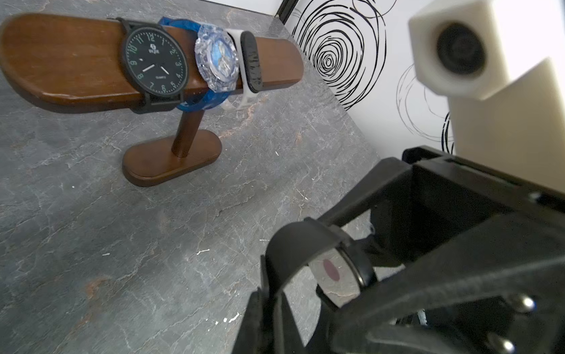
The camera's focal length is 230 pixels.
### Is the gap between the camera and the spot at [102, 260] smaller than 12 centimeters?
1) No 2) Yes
1

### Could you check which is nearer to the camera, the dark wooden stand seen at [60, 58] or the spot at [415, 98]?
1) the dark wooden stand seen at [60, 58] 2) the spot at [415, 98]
1

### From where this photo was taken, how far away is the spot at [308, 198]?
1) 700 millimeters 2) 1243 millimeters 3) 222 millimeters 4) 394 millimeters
4

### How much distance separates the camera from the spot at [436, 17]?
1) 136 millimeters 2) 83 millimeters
2

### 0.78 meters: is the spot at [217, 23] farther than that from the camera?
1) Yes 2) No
2

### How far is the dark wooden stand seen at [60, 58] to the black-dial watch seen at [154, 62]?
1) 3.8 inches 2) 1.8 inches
2

